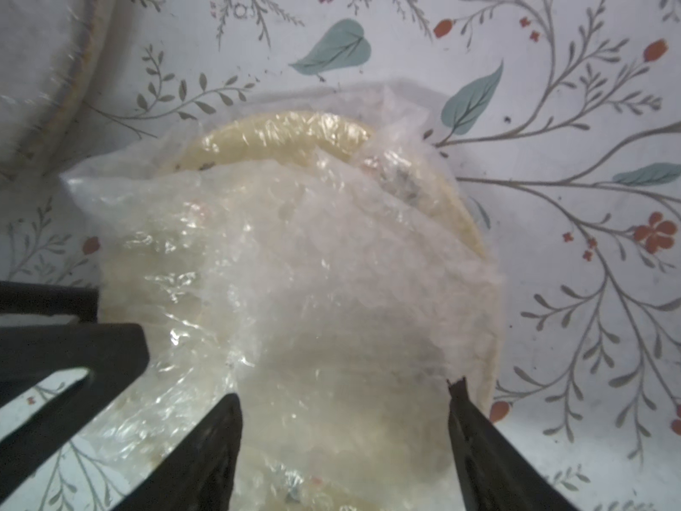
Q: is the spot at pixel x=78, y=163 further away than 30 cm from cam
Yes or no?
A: no
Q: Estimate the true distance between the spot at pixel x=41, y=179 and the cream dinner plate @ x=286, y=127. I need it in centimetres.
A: 11.9 cm
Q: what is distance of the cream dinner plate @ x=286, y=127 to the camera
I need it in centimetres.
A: 11.4 cm
